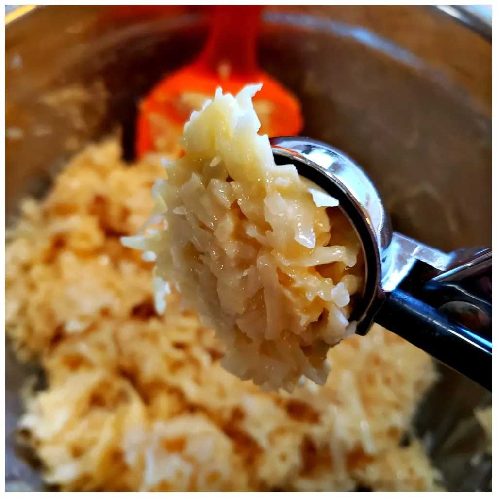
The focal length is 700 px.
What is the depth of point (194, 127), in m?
0.130
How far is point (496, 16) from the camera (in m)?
0.187
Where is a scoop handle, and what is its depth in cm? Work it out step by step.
Position in the image: (438, 335)
Opposite edges: (385, 302), (491, 370)
Span in the image = sqrt((491 - 385)^2 + (370 - 302)^2) = 126 px
Actual span: about 2.2 cm
Distance from the camera = focal length * actual span / span in the image = 700 * 2.2 / 126 = 12.2 cm
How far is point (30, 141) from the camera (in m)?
0.219
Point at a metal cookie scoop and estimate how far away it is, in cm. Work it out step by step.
Position in the image: (405, 268)
Opposite edges: (292, 137), (491, 389)
Span in the image = sqrt((491 - 292)^2 + (389 - 137)^2) = 321 px
Actual span: about 5.9 cm
Distance from the camera = focal length * actual span / span in the image = 700 * 5.9 / 321 = 12.9 cm
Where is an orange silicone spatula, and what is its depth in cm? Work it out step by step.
Position in the image: (214, 74)
Opposite edges: (137, 123), (256, 62)
Span in the image = sqrt((256 - 137)^2 + (123 - 62)^2) = 134 px
Actual span: about 4.4 cm
Distance from the camera = focal length * actual span / span in the image = 700 * 4.4 / 134 = 23.0 cm
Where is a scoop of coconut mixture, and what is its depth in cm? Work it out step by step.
Position in the image: (252, 247)
Opposite edges: (192, 115), (319, 384)
Span in the image = sqrt((319 - 192)^2 + (384 - 115)^2) = 297 px
Actual span: about 5.6 cm
Distance from the camera = focal length * actual span / span in the image = 700 * 5.6 / 297 = 13.2 cm
